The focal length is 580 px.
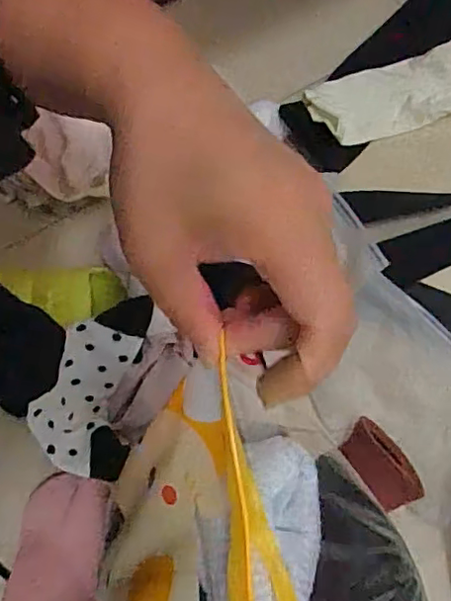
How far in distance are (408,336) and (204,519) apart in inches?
11.23

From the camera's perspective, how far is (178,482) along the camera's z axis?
237mm

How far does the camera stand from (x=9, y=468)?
1.643 ft

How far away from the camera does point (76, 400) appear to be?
45.8cm

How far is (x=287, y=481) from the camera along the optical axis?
22.5 centimetres

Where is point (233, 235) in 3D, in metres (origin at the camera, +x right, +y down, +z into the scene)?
(0.003, -0.020, 0.178)

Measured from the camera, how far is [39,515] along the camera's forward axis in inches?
18.41

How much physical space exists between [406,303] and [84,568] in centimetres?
31.4

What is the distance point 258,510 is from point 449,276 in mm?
349

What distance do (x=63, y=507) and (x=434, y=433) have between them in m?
0.292

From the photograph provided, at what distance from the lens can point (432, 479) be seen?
0.438 m

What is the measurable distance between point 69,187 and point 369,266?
283 millimetres

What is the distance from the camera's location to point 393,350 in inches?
18.08

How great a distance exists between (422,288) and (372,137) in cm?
15.9

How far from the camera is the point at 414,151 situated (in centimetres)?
53.8

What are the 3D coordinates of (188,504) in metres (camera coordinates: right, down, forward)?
(-0.013, 0.080, 0.235)

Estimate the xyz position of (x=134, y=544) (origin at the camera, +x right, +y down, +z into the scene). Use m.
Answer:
(-0.037, 0.101, 0.253)

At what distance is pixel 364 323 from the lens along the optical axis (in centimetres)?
46.0
